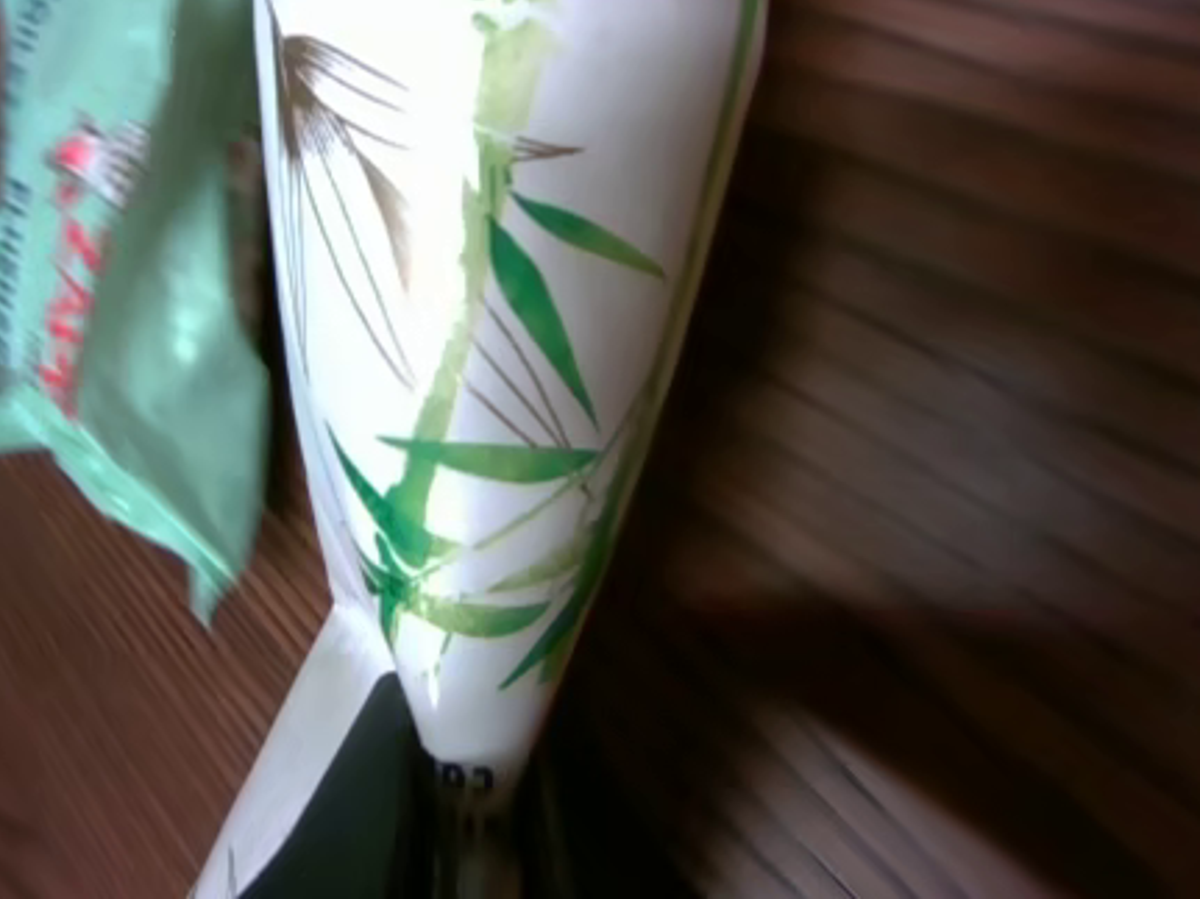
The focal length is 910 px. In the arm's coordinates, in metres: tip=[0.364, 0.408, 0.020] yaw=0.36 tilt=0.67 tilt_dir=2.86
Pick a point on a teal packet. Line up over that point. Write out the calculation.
Teal packet: at (98, 366)
Spot straight below the gripper: (589, 652)
Offset right in the image ≈ -0.061 m
Offset up in the image ≈ 0.037 m
Image right, in the arm's axes = (cos(yaw), sin(yaw)) = (cos(0.36), sin(0.36)) = (0.936, 0.352)
Image up, in the arm's axes = (-sin(yaw), cos(yaw)) = (-0.352, 0.936)
Move = offset right × image right + offset up × image up = -0.061 × (0.936, 0.352) + 0.037 × (-0.352, 0.936) = (-0.070, 0.013) m
New position = tip + move = (0.364, 0.408) + (-0.070, 0.013) = (0.294, 0.421) m
Length of the move = √((-0.070)² + 0.013²) = 0.071 m
Already lined up (within 0.02 m)? 0.071 ≥ 0.02, so no
